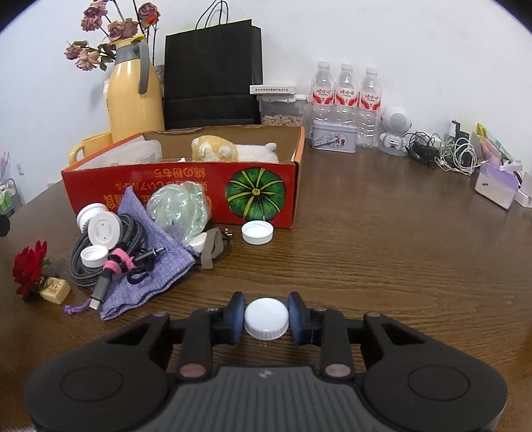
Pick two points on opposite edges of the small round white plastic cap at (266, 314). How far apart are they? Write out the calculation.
Actual size ≈ 2.3 cm
Edges: (266, 297), (266, 341)
Size in the image = 341 - 297 = 44 px
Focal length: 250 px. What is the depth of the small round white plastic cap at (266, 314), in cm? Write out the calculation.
Depth = focal length * actual size / size in the image = 250 * 2.3 / 44 = 13.1 cm
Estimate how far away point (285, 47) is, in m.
0.52
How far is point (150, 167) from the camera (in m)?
0.23
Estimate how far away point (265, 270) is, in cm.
20.6
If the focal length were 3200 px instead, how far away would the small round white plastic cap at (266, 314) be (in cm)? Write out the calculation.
Depth = focal length * actual size / size in the image = 3200 * 2.3 / 44 = 167.3 cm
